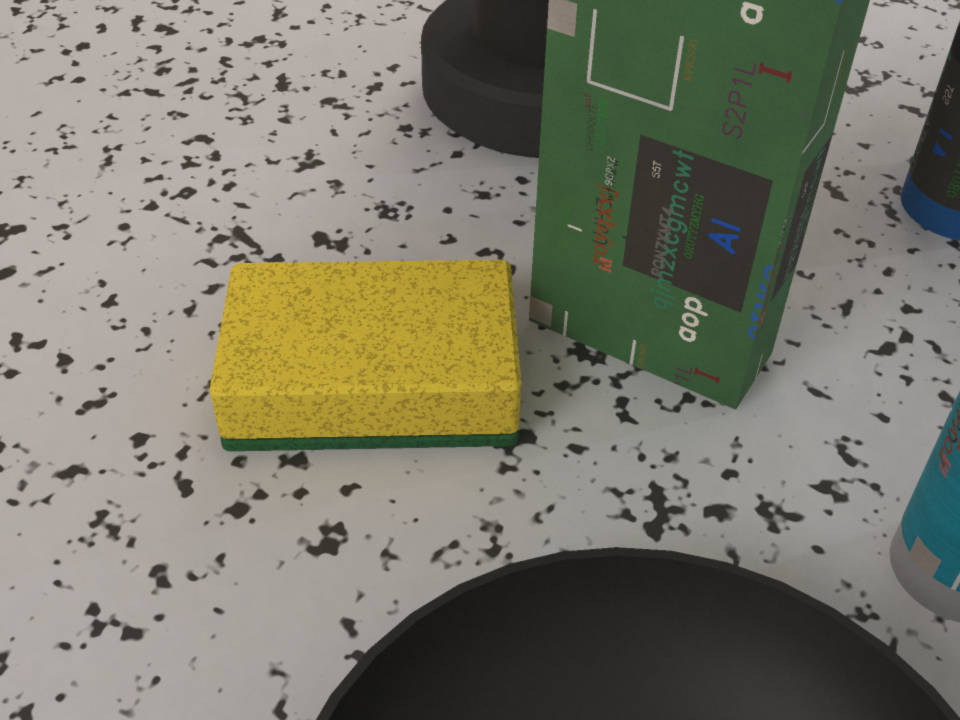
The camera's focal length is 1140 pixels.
The straight-line distance between the sponge seen at x=367, y=356 and the spot at pixel x=489, y=312 is 1.9 in.
The sponge seen at x=367, y=356 appears at a camera distance of 15.9 in.
Out of the spot at pixel x=489, y=312 and the spot at pixel x=349, y=658, the one further from the camera is the spot at pixel x=489, y=312.
The estimated depth of the spot at pixel x=872, y=663 from the camera is 12.3 in.
Of the spot at pixel x=746, y=645 and the spot at pixel x=770, y=552, the one with the larger depth is the spot at pixel x=770, y=552.
A straight line from the spot at pixel x=443, y=181 to the spot at pixel x=746, y=645 would be 10.9 in long.
